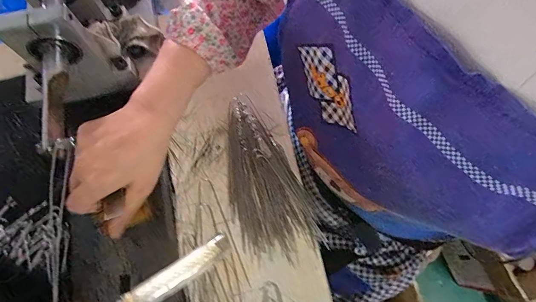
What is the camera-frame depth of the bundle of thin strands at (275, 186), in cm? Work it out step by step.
Opposite edges: (237, 98), (290, 262)
Real size across the line of sight ≈ 21.3 cm
Apparent size = √((290 - 237)² + (262 - 98)²) = 172 px
Focal length ≈ 320 px
Depth = focal length · real size / apparent size = 320 · 21.3 / 172 = 39.6 cm
